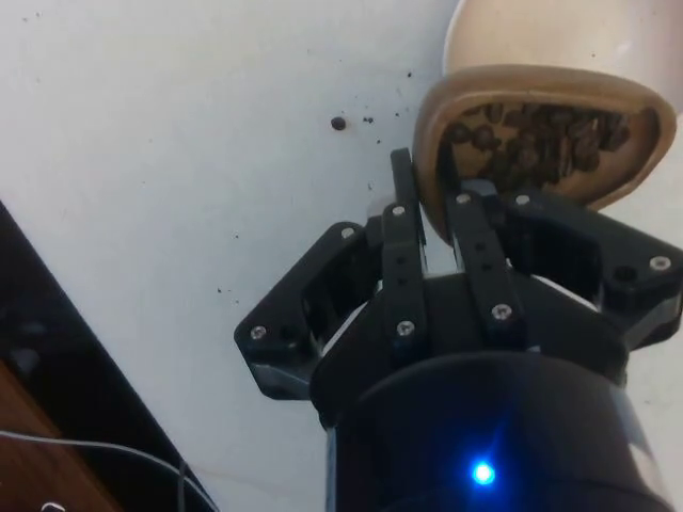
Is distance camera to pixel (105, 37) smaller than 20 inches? yep
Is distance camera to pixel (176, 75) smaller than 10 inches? nope
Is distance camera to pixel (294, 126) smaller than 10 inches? nope
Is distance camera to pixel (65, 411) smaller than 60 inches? yep
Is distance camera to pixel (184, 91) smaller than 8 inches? nope
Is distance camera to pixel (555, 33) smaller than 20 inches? yep
